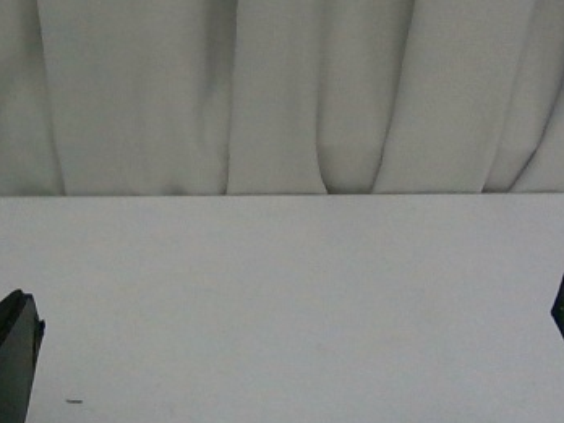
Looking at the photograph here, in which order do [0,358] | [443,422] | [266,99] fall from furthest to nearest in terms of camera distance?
[266,99]
[443,422]
[0,358]

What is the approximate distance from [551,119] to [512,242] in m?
0.104

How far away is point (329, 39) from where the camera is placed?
467 mm

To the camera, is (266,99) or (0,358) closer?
(0,358)

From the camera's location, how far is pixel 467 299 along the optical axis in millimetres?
487

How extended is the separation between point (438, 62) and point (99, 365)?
0.316 metres

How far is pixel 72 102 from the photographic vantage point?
0.484m

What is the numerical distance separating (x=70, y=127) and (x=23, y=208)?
0.325 feet

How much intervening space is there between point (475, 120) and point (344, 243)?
141mm

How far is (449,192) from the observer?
23.05 inches

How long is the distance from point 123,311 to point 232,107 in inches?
6.80

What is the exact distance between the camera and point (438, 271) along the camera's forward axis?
50.9cm

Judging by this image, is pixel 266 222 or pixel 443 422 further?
pixel 266 222

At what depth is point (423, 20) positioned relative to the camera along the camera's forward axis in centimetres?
44.8

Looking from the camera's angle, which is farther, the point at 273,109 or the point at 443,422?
the point at 273,109

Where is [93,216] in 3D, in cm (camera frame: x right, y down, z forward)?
(-16.2, 0.4, 54.4)

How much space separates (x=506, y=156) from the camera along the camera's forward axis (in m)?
0.565

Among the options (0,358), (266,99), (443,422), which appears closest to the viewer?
(0,358)

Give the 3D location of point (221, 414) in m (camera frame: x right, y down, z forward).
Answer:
(-0.037, 0.120, 0.396)

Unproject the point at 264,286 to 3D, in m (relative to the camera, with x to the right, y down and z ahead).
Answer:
(-0.014, 0.054, 0.487)

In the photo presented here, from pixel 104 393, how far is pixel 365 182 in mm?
287

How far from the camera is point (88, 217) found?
21.31 inches

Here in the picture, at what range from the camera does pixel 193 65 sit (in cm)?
47.1
